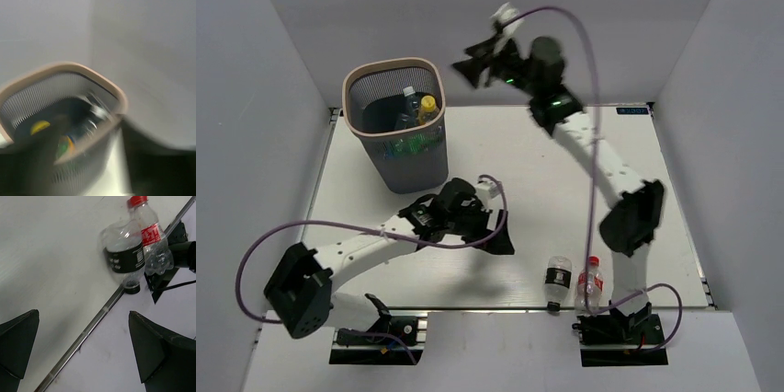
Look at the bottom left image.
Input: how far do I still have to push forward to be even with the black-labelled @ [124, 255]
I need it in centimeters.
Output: 13.3
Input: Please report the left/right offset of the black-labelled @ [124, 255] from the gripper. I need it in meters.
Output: right 0.063
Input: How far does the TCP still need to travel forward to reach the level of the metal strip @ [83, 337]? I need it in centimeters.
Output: 5.1
